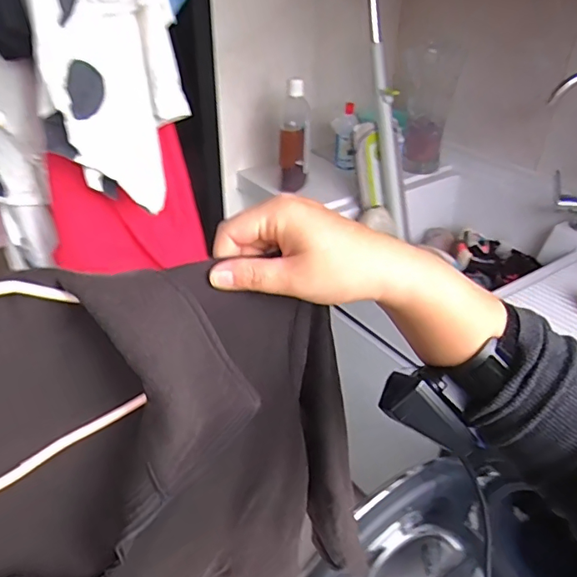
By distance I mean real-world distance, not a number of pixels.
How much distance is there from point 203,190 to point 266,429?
112.5cm

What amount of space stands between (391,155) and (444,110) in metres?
0.265

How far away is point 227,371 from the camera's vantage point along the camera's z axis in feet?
1.109

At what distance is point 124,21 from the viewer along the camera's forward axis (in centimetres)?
62.2

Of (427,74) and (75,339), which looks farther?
(427,74)

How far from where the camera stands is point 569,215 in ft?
3.949

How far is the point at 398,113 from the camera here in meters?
1.466

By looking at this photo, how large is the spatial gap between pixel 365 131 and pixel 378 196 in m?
0.162

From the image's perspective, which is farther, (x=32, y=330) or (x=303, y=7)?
(x=303, y=7)

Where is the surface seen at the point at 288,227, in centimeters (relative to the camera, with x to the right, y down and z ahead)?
(0.0, -3.7, 31.2)

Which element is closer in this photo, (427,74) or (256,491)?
(256,491)

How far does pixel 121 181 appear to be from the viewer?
70.6 centimetres

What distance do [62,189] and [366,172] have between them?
75.8 cm

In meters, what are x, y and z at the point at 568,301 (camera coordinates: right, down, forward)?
(0.546, 0.025, 1.000)

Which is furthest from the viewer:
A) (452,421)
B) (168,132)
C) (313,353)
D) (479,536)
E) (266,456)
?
(479,536)

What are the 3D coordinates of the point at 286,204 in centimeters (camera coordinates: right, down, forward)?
(-0.1, -5.2, 31.5)

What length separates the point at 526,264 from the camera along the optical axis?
4.107 ft

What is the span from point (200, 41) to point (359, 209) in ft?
1.859

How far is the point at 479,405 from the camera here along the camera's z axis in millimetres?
333

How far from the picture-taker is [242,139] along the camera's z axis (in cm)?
142.5

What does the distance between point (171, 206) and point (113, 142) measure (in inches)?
6.91

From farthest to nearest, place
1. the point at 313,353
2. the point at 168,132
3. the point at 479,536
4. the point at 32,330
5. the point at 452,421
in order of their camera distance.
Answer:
the point at 479,536 → the point at 168,132 → the point at 313,353 → the point at 452,421 → the point at 32,330

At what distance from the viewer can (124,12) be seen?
0.615 m
